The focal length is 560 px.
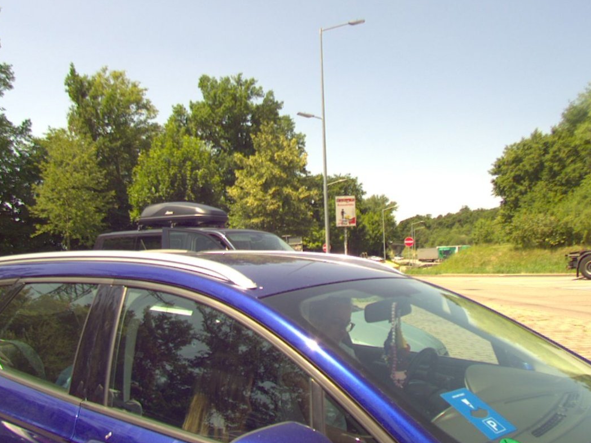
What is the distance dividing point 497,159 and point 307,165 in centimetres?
3229

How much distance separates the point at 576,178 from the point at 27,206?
41290mm

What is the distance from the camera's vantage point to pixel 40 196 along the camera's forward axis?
3031cm

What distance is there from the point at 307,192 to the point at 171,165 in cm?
1349

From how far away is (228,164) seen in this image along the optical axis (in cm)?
6775

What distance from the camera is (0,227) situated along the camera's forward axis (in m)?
36.1

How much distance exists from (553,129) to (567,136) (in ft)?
4.05

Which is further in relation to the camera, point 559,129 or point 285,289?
point 559,129

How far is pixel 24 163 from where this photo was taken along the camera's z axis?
38810 mm

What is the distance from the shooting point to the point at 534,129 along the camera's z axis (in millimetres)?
50844

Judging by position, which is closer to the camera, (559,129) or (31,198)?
(31,198)

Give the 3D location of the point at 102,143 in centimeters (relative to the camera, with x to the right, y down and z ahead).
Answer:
(-1496, -587, 4258)

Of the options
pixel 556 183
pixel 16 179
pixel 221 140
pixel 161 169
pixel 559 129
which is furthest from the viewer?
pixel 221 140

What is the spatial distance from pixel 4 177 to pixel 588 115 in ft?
141

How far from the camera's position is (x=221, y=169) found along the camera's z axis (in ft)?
228

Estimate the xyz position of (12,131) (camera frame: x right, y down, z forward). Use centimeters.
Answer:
(-2156, -667, 4120)

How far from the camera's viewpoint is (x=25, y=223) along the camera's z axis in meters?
40.4

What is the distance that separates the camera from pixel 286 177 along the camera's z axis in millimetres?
24642

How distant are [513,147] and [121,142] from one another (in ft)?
116

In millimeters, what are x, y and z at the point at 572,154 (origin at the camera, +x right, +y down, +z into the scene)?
(23374, -5473, 50962)

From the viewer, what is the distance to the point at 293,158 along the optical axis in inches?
961

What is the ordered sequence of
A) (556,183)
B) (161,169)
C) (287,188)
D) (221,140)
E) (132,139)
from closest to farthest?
(287,188)
(161,169)
(556,183)
(132,139)
(221,140)

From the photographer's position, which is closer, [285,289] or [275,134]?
[285,289]
